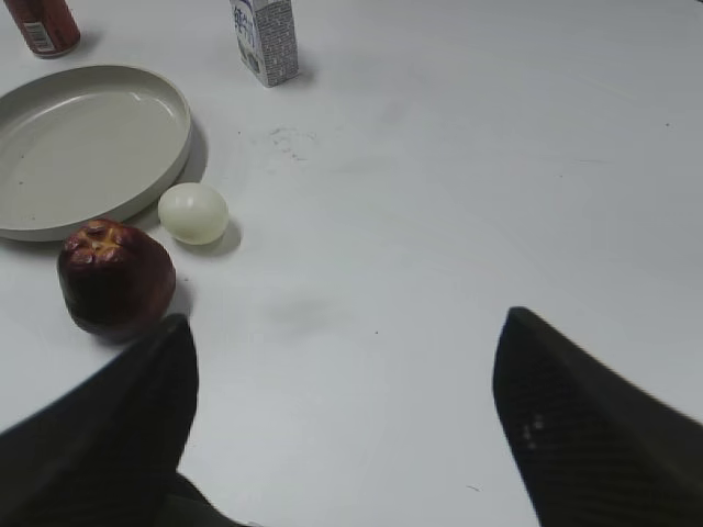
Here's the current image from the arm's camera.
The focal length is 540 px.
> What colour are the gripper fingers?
Black
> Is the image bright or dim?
Somewhat dim
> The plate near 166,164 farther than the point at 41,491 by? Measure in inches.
15.3 in
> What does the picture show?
A gripper's dark fingers are over a white surface with a plate, a dark red fruit, a pale egg-shaped object, a carton and part of a red can-like object.
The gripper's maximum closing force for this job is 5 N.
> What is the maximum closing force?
The maximum closing force is 5 N.
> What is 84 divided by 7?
12
